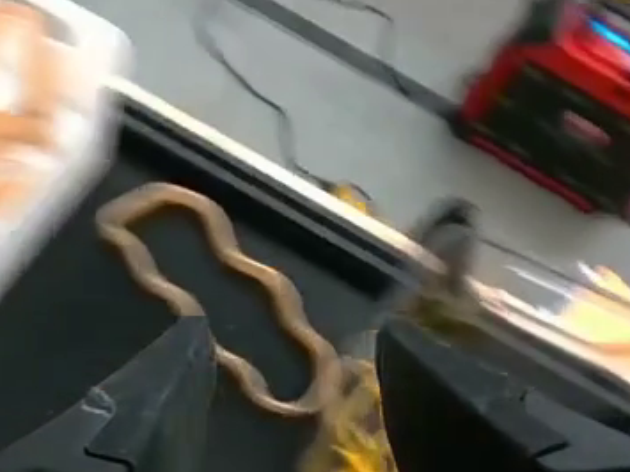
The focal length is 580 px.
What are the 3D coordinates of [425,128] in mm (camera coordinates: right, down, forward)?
(294, -291, 1620)

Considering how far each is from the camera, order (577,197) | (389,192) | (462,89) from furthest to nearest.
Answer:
(462,89)
(577,197)
(389,192)

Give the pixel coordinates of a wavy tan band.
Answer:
[215,288]

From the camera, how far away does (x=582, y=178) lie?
5.071 ft

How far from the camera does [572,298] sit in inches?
10.52

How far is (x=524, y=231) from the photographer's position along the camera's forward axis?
1551 millimetres

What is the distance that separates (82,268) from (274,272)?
0.106m

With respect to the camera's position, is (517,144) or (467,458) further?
(517,144)

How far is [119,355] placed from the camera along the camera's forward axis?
0.289 m

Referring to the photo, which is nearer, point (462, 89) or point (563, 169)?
point (563, 169)

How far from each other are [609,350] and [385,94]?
53.91 inches

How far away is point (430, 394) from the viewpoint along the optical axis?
0.276 ft

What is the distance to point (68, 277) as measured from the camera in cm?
29.8

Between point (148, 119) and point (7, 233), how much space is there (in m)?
0.117

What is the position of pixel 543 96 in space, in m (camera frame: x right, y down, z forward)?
(0.528, -0.324, 1.417)

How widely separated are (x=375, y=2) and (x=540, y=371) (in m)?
1.676

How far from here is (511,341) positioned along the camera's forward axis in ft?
1.116

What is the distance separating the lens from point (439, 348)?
0.295 feet
